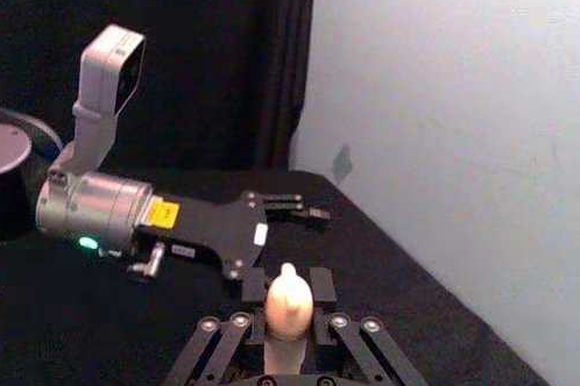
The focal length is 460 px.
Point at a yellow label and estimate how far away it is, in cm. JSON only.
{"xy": [163, 213], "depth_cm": 35.7}
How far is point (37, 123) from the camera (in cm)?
39.1
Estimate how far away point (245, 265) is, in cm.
33.1
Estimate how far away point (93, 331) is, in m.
0.425
